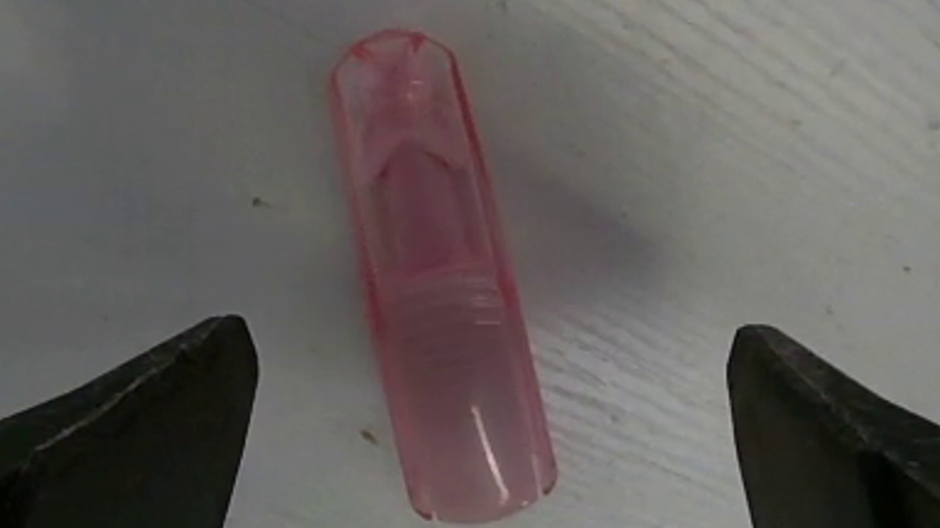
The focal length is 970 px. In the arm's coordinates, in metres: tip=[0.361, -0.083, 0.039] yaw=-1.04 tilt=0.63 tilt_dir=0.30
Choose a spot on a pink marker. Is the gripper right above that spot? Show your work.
Pink marker: at (477, 458)
Spot straight below the gripper: (478, 318)
Offset right in the image ≈ 0.000 m
Offset up in the image ≈ -0.026 m
Image right, in the arm's axes = (cos(yaw), sin(yaw)) = (cos(-1.04), sin(-1.04)) = (0.506, -0.862)
Image up, in the arm's axes = (-sin(yaw), cos(yaw)) = (0.862, 0.506)
Move = offset right * image right + offset up * image up = 0.000 * (0.506, -0.862) + (-0.026) * (0.862, 0.506) = (-0.022, -0.013) m
Target = tip + move = (0.361, -0.083) + (-0.022, -0.013) = (0.339, -0.096) m
Length of the move = sqrt((-0.022)^2 + (-0.013)^2) = 0.026 m
Lined up (within 0.02 m)? 0.026 >= 0.02, so no
